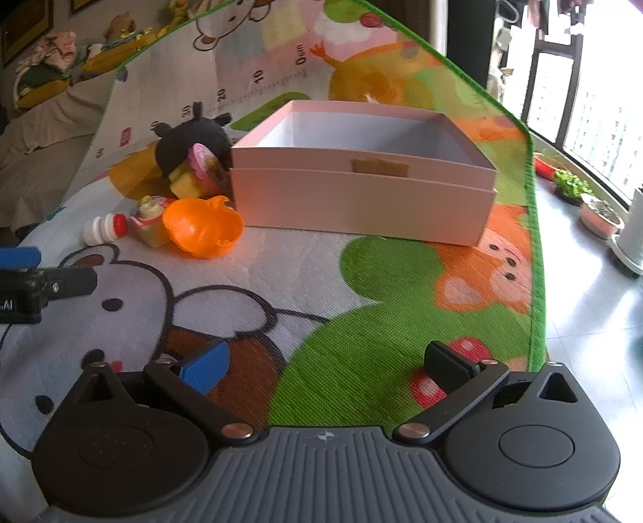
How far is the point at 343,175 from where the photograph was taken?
197mm

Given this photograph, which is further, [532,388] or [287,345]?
[287,345]

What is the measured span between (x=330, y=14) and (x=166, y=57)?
0.424m

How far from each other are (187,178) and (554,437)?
27.7 centimetres

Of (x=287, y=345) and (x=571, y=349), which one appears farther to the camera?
(x=571, y=349)

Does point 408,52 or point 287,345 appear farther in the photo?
point 408,52

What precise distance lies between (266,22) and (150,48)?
1.162 feet

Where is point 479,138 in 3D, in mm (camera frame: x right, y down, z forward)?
(230, -199, 375)

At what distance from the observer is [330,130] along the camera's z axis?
34.7 cm

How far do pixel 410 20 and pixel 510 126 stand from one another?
0.624m

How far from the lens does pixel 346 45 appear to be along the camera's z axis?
0.428 metres

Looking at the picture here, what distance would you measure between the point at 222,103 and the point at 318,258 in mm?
537

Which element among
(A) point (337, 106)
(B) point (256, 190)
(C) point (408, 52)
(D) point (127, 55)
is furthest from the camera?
(D) point (127, 55)

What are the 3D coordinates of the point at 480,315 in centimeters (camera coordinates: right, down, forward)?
(9.8, 2.8, 17.1)

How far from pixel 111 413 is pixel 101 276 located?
19.4cm

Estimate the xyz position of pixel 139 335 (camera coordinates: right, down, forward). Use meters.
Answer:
(-0.115, 0.039, 0.155)

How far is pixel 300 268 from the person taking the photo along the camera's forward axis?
0.202 meters

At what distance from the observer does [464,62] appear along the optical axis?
2.704 feet

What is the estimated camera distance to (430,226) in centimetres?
21.3

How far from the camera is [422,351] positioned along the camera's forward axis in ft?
0.505

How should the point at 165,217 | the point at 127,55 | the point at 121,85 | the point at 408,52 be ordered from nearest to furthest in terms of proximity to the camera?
the point at 165,217, the point at 408,52, the point at 121,85, the point at 127,55

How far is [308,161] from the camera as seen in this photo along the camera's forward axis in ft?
0.641

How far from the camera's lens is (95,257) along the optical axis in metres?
0.210
